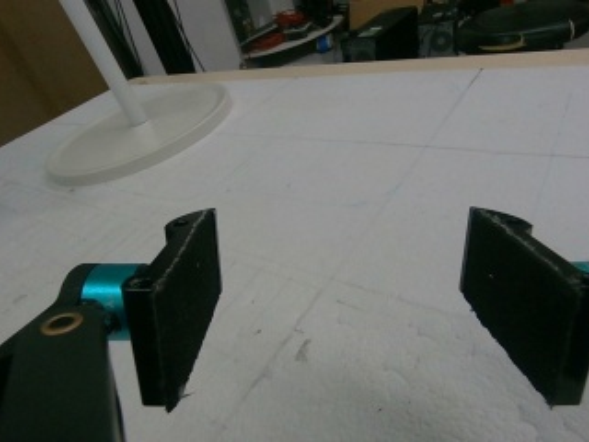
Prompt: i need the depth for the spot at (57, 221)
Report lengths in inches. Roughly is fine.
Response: 13

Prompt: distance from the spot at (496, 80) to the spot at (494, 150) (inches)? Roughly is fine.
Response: 4

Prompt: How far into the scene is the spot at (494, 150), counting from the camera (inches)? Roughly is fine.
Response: 9

